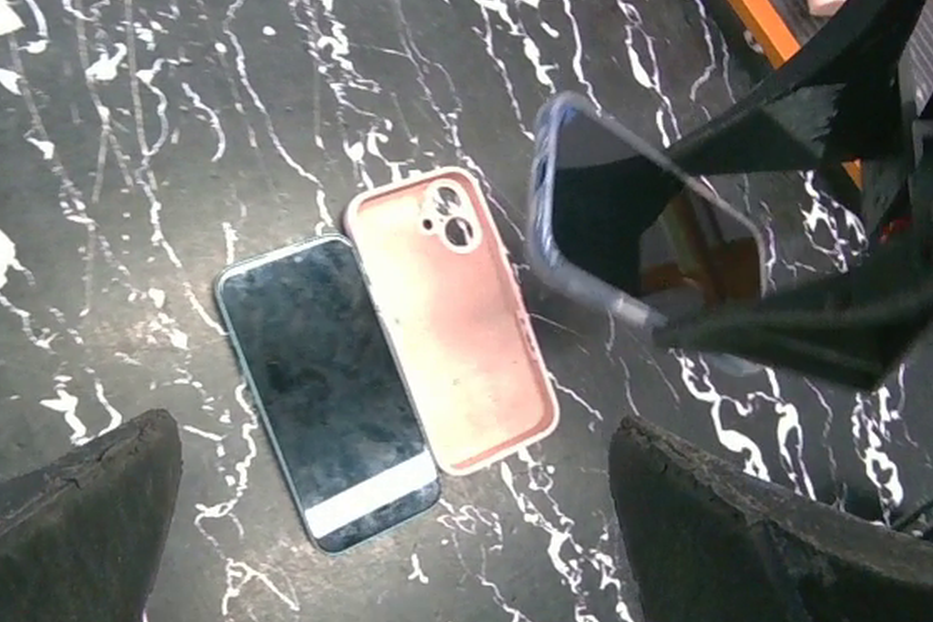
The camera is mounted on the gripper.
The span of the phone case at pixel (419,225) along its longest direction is 0.15 m.
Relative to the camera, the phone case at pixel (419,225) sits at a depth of 0.38 m.
